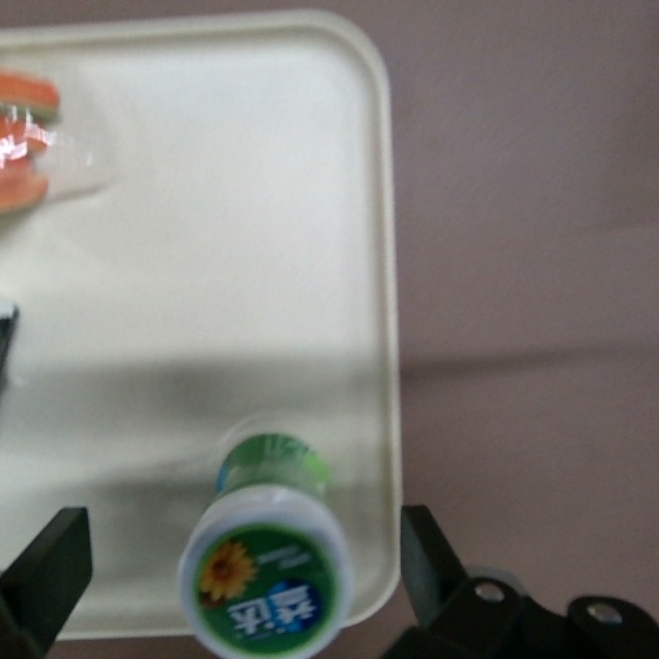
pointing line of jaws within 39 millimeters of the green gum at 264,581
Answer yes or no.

yes

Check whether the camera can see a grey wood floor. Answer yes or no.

no

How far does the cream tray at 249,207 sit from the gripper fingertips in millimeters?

131 millimeters

